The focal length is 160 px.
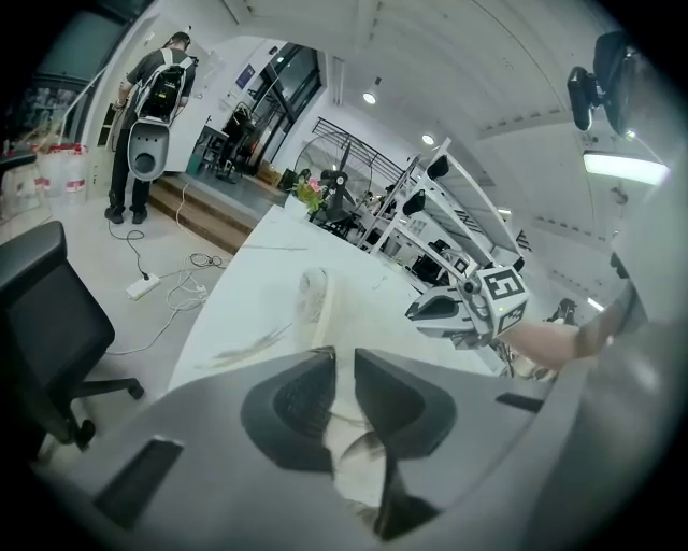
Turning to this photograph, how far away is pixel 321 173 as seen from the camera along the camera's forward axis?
126.8 centimetres

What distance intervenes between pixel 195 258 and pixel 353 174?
152.2 cm

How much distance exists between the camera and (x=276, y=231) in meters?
0.349

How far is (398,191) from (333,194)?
0.896 metres

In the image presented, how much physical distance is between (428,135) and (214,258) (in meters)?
7.347

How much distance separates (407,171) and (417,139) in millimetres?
6100

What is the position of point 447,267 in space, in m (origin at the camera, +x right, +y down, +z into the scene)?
(1.157, -0.051, 1.621)

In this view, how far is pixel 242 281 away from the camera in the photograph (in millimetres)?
160

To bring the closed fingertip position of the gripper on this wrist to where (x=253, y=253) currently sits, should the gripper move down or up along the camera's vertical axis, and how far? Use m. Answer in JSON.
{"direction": "up", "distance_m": 0.081}

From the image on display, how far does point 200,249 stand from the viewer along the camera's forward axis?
3.720 feet

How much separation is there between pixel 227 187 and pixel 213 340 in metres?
2.996

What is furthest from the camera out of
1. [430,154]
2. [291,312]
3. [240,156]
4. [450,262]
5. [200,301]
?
[240,156]

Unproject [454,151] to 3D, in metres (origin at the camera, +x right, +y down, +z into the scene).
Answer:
(3.661, -3.997, 4.000)

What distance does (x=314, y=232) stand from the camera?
544mm

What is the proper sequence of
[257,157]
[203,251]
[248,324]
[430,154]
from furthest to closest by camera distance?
1. [257,157]
2. [430,154]
3. [203,251]
4. [248,324]

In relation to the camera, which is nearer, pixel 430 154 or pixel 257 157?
pixel 430 154

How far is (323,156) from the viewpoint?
3.773ft

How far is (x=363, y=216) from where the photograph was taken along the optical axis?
8.736 ft

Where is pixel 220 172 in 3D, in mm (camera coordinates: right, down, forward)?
(-2442, -1986, 2486)

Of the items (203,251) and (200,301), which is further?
(203,251)

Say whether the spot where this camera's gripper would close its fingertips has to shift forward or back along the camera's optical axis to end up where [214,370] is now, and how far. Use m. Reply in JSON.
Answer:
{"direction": "back", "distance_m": 0.034}

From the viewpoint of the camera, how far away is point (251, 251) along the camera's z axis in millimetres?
220

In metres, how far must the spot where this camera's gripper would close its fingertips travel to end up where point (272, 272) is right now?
0.153

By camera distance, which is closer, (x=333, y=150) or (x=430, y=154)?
(x=333, y=150)

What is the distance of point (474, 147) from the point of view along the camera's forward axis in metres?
1.561

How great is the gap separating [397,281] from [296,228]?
438 mm

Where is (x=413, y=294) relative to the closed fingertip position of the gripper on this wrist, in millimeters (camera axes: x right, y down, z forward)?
(264, 33, 488)
